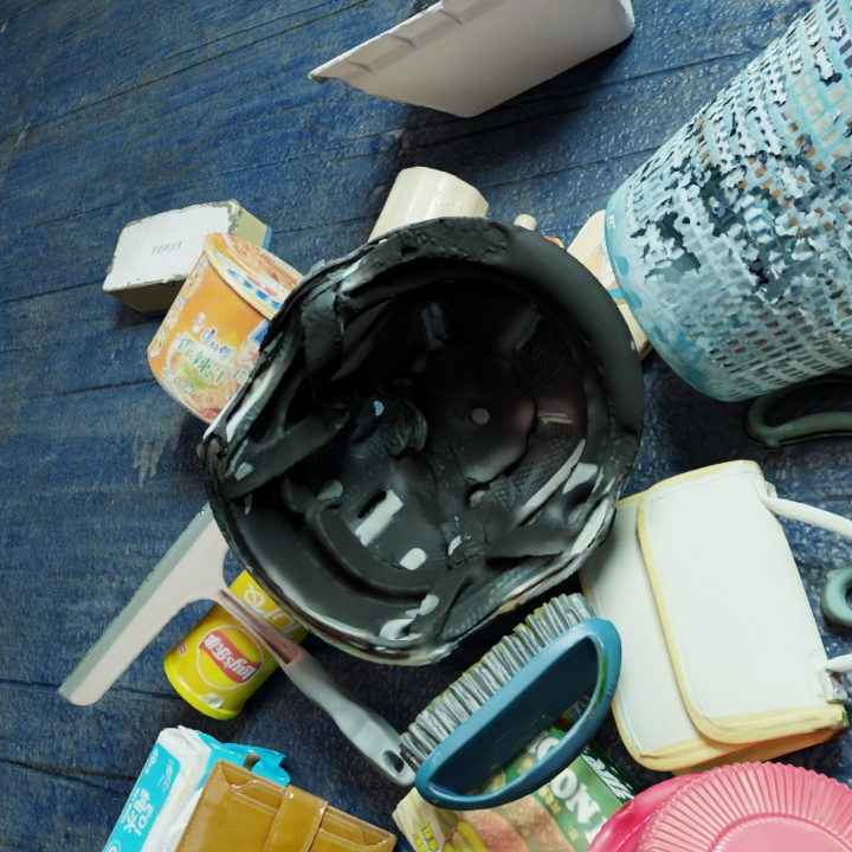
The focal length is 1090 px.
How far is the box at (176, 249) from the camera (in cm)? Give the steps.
Opposite edges: (105, 292), (243, 207)
Physical size parallel to the image plane ≈ 15.7 cm
Size in pixels = √((243 - 105)² + (292 - 207)²) = 162 px
Depth = focal length × physical size / size in pixels = 1090 × 15.7 / 162 = 105.6 cm
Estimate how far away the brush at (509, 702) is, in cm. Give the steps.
Opposite edges: (422, 797), (615, 627)
Physical size parallel to the image plane ≈ 14.1 cm
Size in pixels = √((615 - 422)² + (797 - 627)²) = 257 px
Depth = focal length × physical size / size in pixels = 1090 × 14.1 / 257 = 59.8 cm
